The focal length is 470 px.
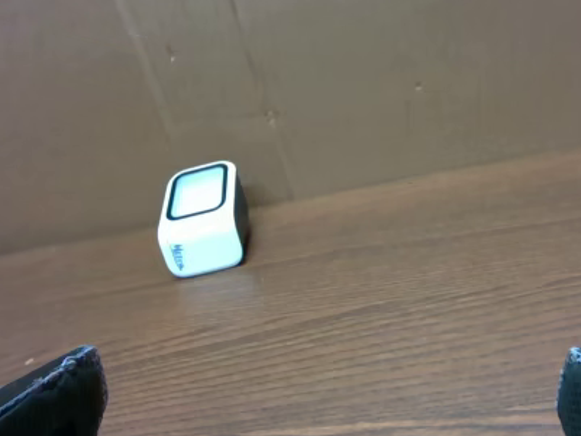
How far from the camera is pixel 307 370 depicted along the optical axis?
0.362 m

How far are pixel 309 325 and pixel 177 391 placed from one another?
0.118 meters

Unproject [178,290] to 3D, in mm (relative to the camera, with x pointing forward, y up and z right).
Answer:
(531, -79, -121)

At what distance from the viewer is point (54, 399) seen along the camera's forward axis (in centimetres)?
8.3

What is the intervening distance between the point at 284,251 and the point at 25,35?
0.447m

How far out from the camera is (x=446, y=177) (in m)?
0.587

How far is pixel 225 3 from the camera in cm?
56.3

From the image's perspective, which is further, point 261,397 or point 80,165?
point 80,165

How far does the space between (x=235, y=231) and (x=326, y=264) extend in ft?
0.353

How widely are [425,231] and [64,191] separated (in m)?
0.546

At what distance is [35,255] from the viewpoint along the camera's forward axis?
2.476 feet

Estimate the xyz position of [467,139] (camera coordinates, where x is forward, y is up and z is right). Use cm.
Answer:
(58.2, 10.0, 22.7)

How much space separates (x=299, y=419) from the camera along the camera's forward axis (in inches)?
12.79

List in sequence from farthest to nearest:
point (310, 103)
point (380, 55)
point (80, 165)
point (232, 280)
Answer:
point (80, 165) → point (310, 103) → point (380, 55) → point (232, 280)

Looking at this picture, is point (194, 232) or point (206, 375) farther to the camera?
point (194, 232)

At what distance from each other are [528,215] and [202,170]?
1.246ft

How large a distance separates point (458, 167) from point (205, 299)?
1.179 feet

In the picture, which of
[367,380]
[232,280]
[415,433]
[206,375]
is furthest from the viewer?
[232,280]

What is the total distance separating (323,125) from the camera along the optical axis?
61.1 centimetres

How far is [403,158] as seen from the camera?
24.06 inches

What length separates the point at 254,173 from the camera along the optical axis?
2.173 ft

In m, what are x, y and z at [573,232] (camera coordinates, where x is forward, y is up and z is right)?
(0.411, -0.014, 0.260)

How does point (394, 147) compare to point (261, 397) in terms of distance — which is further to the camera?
point (394, 147)
